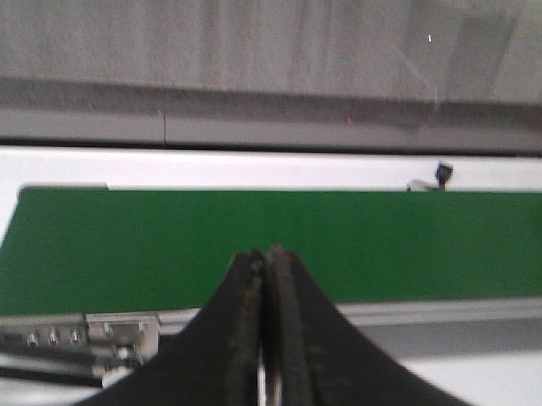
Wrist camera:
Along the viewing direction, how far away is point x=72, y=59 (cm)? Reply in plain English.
The range from the camera to point x=72, y=59 is 62.1 centimeters.
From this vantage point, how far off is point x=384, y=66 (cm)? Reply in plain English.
The estimated depth of point x=384, y=66 from the camera is 74.2 centimeters.
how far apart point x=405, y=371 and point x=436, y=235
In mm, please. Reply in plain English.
The actual distance between point x=405, y=371 and point x=436, y=235 is close to 428 millimeters.
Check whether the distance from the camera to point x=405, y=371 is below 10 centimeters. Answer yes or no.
yes
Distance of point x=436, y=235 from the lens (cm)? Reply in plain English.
From the viewpoint of this photo, point x=436, y=235 is 47.4 centimeters away.
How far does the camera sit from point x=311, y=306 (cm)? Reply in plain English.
The camera is separated from point x=311, y=306 by 9.1 centimeters.
